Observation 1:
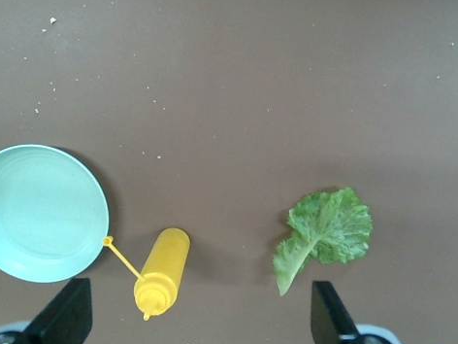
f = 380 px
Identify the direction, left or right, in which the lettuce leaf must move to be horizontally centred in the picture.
left
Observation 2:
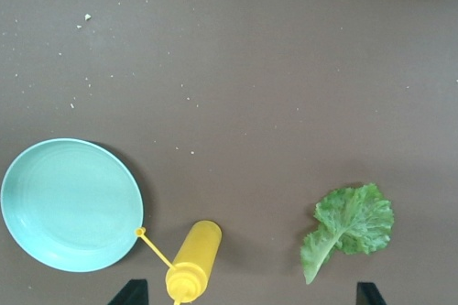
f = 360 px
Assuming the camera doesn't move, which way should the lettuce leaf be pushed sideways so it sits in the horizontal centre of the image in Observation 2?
left
